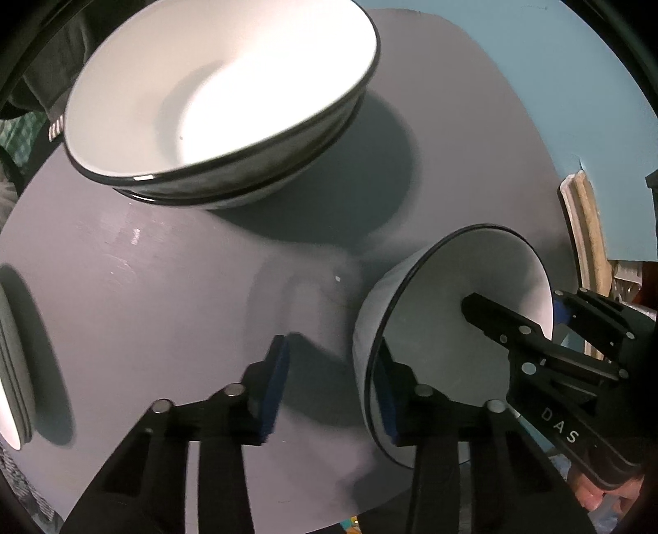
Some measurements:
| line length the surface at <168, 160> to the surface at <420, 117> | 15.2cm |
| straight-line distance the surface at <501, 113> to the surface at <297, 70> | 18.9cm |
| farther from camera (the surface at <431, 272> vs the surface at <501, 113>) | the surface at <501, 113> |
